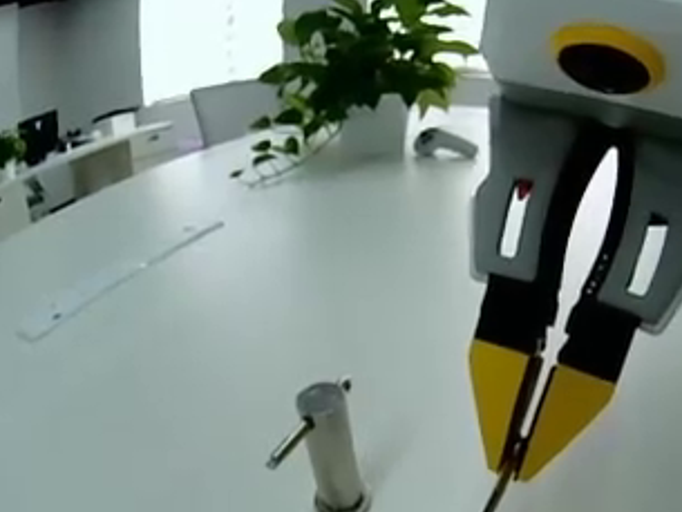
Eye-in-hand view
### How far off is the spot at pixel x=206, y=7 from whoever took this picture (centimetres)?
331

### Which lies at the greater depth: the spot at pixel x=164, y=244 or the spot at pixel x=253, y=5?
spot at pixel x=253, y=5

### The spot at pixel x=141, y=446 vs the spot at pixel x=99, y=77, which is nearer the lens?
spot at pixel x=141, y=446

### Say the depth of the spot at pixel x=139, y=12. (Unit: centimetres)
372

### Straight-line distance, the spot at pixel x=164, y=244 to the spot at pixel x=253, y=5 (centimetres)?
313

